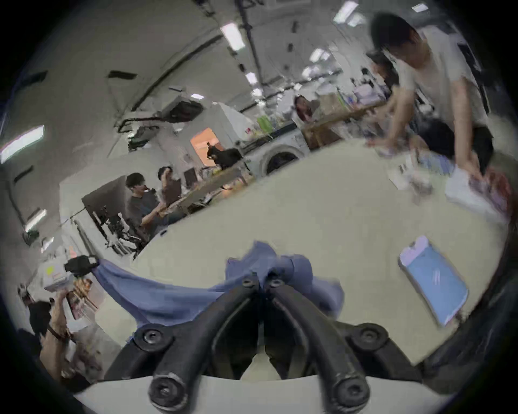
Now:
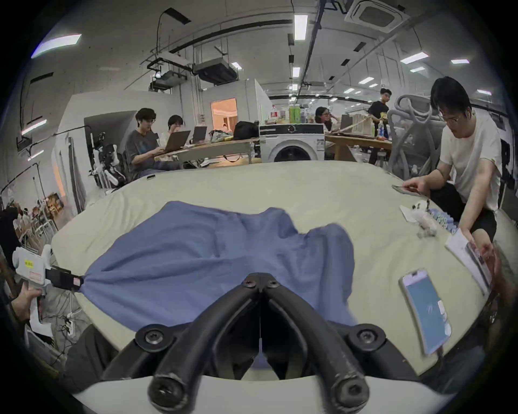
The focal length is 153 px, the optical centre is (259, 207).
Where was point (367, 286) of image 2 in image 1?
[365, 274]
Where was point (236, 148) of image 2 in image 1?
[229, 175]
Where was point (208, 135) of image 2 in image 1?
[198, 175]
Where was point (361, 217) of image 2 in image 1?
[352, 204]
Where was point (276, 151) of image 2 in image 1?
[264, 164]
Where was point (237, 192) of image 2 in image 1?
[240, 222]
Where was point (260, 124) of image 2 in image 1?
[240, 144]
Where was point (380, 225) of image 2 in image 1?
[371, 205]
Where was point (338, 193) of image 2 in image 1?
[327, 187]
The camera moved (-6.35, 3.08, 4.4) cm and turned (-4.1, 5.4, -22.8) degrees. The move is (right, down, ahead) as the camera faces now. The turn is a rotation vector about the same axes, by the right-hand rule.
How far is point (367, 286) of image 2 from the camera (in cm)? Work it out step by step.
Same point in image 1: (365, 274)
Lens distortion: too large to triangulate
Estimated depth ≈ 17.8 cm
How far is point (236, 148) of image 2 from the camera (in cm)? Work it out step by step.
Same point in image 1: (229, 175)
Lens distortion: small
Corrected for the turn = (229, 175) rotated by (4.1, -5.4, 22.8) degrees = (231, 150)
Disparity in x = 231 - 236 = -5 px, too small to triangulate
Estimated depth ≈ 129.6 cm
